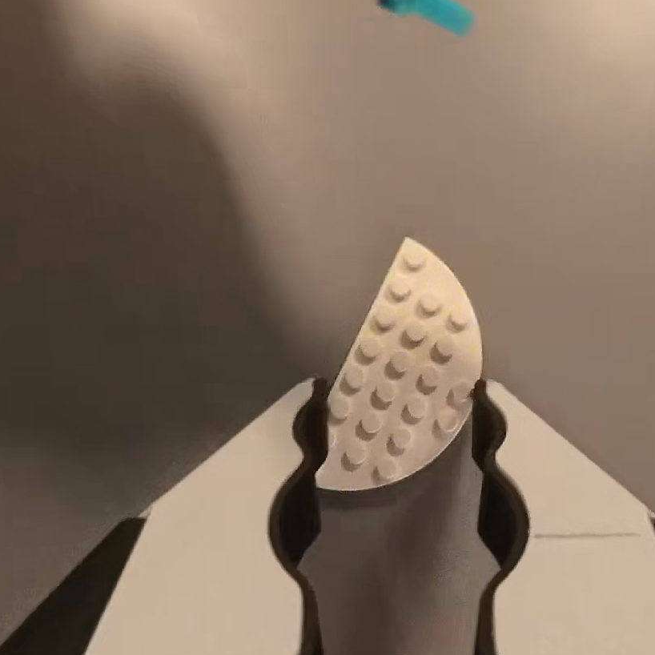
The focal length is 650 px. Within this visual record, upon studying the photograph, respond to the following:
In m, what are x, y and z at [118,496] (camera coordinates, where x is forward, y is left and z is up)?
(0.152, 0.048, -0.041)

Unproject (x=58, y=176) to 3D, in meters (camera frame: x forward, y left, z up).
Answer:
(0.167, 0.061, 0.032)

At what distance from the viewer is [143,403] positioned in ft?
0.514

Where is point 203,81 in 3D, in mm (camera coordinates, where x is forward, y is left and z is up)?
(171, 28, 55)

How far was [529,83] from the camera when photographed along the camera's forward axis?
17.2 cm

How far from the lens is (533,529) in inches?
3.37

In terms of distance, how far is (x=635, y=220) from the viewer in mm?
166

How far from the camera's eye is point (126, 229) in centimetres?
16.4

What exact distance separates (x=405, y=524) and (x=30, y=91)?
0.437ft

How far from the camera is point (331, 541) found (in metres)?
0.150

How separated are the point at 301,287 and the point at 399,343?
27 millimetres

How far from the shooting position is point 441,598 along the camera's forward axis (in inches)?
5.81

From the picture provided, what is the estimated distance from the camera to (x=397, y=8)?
0.315ft

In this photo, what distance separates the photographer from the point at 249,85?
171 millimetres
